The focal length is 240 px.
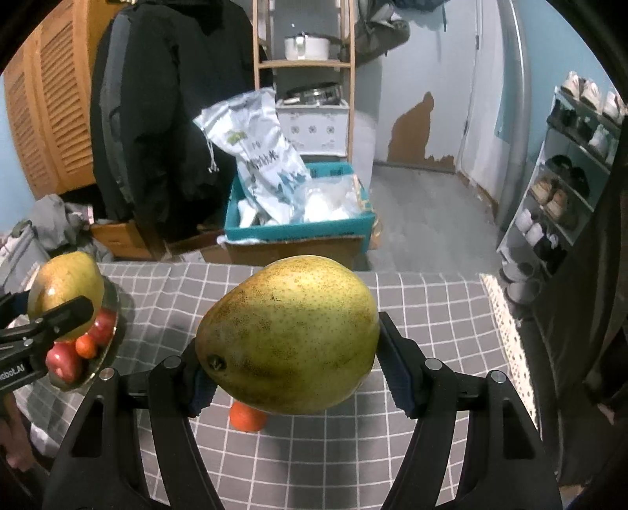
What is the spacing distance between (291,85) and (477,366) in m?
1.06

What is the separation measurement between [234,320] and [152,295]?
0.38 metres

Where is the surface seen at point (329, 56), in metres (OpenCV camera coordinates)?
(0.091, -0.693, 0.639)

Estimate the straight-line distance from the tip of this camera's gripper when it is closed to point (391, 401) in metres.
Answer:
0.24

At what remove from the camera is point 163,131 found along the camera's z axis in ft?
1.54

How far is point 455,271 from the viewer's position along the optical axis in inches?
34.55

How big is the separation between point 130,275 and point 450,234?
1267 mm

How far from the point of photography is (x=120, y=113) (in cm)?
40.8

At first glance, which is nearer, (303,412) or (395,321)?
(303,412)

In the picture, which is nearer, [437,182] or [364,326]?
[364,326]

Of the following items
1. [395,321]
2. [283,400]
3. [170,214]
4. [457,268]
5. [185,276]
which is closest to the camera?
[283,400]

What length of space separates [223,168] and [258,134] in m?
0.14

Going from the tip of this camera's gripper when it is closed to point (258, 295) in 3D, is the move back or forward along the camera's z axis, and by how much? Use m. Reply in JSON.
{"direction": "back", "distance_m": 0.051}

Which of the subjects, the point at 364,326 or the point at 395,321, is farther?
the point at 395,321

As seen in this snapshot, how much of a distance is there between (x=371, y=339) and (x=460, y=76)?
182.5cm

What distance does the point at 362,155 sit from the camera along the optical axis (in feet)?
3.51

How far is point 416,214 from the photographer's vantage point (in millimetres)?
1158

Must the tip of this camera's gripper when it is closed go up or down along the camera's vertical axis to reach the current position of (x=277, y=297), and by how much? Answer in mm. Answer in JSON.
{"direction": "up", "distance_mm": 22}

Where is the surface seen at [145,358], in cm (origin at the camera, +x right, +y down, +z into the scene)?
(-23.1, 15.3, 27.5)

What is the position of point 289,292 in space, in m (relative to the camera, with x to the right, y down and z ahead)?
(-0.005, 0.012, 0.077)

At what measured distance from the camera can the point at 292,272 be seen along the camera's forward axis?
0.270 ft

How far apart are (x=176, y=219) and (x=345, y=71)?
2.878 ft

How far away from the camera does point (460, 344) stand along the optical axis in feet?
0.98

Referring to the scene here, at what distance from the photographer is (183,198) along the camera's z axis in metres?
0.68

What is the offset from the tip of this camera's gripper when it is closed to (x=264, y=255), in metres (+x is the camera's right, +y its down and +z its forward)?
(-0.096, -0.034, 0.452)

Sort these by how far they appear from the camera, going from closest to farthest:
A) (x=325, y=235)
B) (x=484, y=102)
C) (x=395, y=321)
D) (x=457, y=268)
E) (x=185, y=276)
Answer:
(x=395, y=321) < (x=185, y=276) < (x=325, y=235) < (x=457, y=268) < (x=484, y=102)

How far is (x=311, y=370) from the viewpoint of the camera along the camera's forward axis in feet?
0.23
